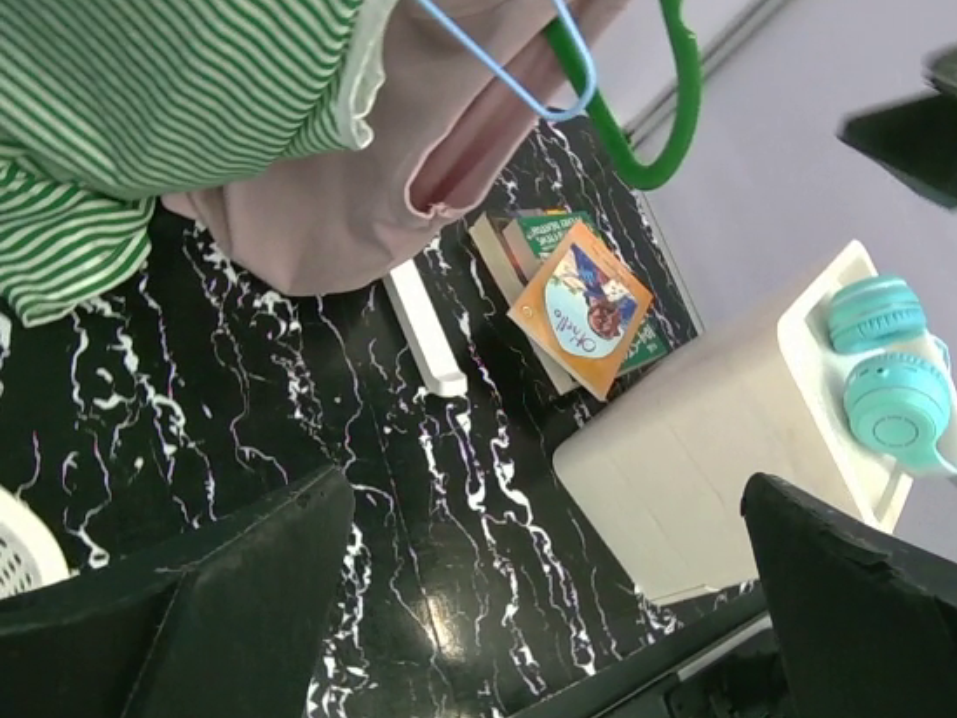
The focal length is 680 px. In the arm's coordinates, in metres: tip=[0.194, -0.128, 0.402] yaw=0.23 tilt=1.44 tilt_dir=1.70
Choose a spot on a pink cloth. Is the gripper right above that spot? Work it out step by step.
Pink cloth: pixel (323, 223)
Going straight down, the gripper lands at: (184, 673)
Offset right in the image ≈ -0.006 m (as if seen from straight overhead; perspective puts the point's pixel right of the landing spot)
Offset up in the image ≈ 0.290 m
Image right, in the arm's axes = (cos(yaw), sin(yaw)) = (cos(0.23), sin(0.23)) = (0.974, 0.228)
Image up, in the arm's axes = (-sin(yaw), cos(yaw)) = (-0.228, 0.974)
Move = offset right * image right + offset up * image up = -0.006 * (0.974, 0.228) + 0.290 * (-0.228, 0.974) = (-0.072, 0.281) m
New position = tip + move = (0.194, -0.128) + (-0.072, 0.281) = (0.122, 0.153) m
Length of the move = sqrt((-0.072)^2 + 0.281^2) = 0.290 m
Lined up (within 0.02 m)? 0.290 >= 0.02, so no
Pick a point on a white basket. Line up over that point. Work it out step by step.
White basket: pixel (32, 562)
Going straight down, the gripper lands at: (184, 673)
Offset right in the image ≈ -0.096 m
Offset up in the image ≈ 0.035 m
Image right, in the arm's axes = (cos(yaw), sin(yaw)) = (cos(0.23), sin(0.23)) = (0.974, 0.228)
Image up, in the arm's axes = (-sin(yaw), cos(yaw)) = (-0.228, 0.974)
Move = offset right * image right + offset up * image up = -0.096 * (0.974, 0.228) + 0.035 * (-0.228, 0.974) = (-0.101, 0.012) m
New position = tip + move = (0.194, -0.128) + (-0.101, 0.012) = (0.093, -0.116) m
Length of the move = sqrt((-0.101)^2 + 0.012^2) = 0.102 m
Lined up before moving (within 0.02 m)? 0.102 >= 0.02, so no
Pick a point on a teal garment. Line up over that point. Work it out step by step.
Teal garment: pixel (168, 75)
Going straight down, the gripper lands at: (184, 673)
Offset right in the image ≈ -0.119 m
Offset up in the image ≈ 0.269 m
Image right, in the arm's axes = (cos(yaw), sin(yaw)) = (cos(0.23), sin(0.23)) = (0.974, 0.228)
Image up, in the arm's axes = (-sin(yaw), cos(yaw)) = (-0.228, 0.974)
Move = offset right * image right + offset up * image up = -0.119 * (0.974, 0.228) + 0.269 * (-0.228, 0.974) = (-0.177, 0.235) m
New position = tip + move = (0.194, -0.128) + (-0.177, 0.235) = (0.017, 0.107) m
Length of the move = sqrt((-0.177)^2 + 0.235^2) = 0.294 m
Lined up before moving (within 0.02 m)? 0.294 >= 0.02, so no
